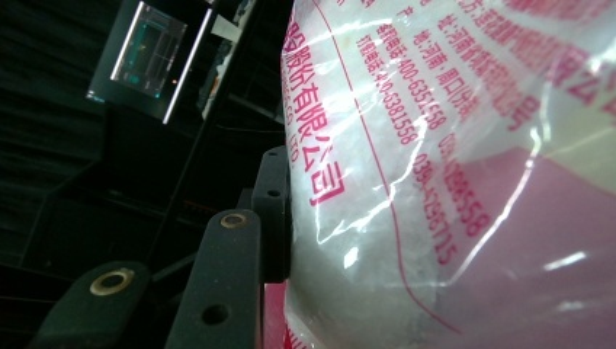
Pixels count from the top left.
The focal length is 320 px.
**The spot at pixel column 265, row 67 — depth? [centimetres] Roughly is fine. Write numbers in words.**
one hundred sixty-two centimetres

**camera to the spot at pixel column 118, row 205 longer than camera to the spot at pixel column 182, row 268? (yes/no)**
yes

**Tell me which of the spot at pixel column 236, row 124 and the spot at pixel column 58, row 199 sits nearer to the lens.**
the spot at pixel column 58, row 199

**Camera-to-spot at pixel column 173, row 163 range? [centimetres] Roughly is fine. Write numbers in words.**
one hundred seventy-four centimetres

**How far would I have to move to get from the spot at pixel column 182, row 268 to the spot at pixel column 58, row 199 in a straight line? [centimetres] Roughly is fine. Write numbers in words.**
one hundred fifty-seven centimetres

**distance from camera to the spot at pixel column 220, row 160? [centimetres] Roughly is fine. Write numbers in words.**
one hundred seventy-five centimetres

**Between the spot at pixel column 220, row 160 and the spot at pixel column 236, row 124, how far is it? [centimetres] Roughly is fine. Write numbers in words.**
twenty-three centimetres

